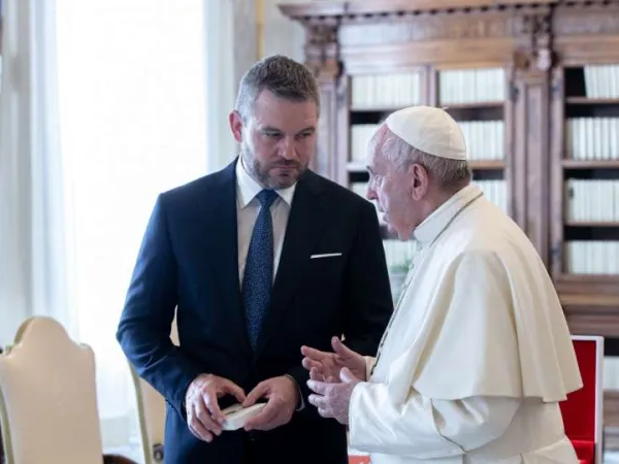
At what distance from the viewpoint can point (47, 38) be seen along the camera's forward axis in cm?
493

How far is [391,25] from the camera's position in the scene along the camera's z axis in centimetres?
638

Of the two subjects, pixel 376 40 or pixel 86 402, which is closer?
pixel 86 402

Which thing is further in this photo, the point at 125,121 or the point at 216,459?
the point at 125,121

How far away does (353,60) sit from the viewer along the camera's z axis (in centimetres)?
645

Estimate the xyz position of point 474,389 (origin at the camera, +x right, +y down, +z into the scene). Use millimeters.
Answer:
(283, 270, 1608)

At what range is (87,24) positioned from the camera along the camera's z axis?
530cm

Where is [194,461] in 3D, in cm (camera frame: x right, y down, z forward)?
(-26, 51, 208)

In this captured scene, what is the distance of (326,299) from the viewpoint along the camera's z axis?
2.10 meters

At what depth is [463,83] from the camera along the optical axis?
20.6ft

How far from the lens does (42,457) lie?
8.39 ft

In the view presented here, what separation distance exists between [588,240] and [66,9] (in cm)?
365

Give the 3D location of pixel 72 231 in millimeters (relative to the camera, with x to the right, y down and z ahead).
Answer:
(-1284, -3, 5098)

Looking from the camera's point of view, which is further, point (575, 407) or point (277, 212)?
point (575, 407)

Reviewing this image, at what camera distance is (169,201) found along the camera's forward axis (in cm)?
214

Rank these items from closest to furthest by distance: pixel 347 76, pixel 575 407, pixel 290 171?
pixel 290 171 → pixel 575 407 → pixel 347 76

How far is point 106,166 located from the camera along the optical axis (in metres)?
5.51

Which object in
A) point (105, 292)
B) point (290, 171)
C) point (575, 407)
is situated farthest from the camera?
point (105, 292)

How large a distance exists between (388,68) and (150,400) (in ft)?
12.3

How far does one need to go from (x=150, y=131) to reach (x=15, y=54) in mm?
1126

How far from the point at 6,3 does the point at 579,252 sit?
151 inches

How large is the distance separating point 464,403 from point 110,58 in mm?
4297

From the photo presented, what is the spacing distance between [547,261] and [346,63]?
1.91 metres
